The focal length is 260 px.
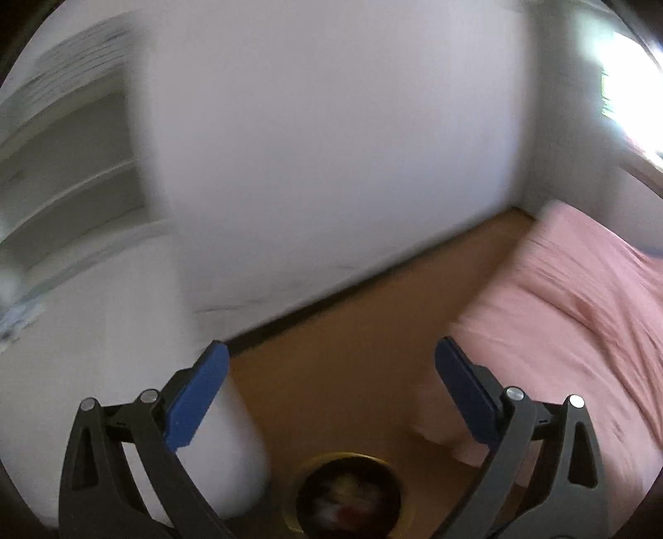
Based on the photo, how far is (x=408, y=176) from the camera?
1022mm

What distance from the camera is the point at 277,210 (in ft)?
2.52

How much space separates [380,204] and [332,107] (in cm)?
45.2

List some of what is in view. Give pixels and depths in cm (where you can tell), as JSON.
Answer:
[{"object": "round gold-rimmed bin", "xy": [347, 494]}, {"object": "white wall", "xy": [332, 166], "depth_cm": 79.7}, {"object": "wooden floor", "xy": [352, 373], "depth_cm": 78.1}, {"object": "pink bed cover", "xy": [580, 332]}]

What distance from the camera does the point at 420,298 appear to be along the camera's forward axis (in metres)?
1.04

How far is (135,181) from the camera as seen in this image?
43.3 centimetres

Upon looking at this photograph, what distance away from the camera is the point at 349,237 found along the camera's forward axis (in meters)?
1.00

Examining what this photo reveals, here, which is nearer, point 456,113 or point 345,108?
point 345,108

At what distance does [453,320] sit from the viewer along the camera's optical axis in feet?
2.99

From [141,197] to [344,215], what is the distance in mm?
683

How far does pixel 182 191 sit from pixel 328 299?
72.3 cm

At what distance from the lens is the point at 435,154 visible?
1049mm

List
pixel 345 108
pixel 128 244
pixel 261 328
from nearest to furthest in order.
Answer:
1. pixel 128 244
2. pixel 345 108
3. pixel 261 328

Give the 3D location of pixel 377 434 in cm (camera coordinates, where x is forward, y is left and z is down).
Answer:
(59.8, -12.5, 45.8)

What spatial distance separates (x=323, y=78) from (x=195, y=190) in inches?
19.80

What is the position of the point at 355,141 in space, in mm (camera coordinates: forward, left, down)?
(795, -80, -448)

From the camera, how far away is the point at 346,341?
895mm
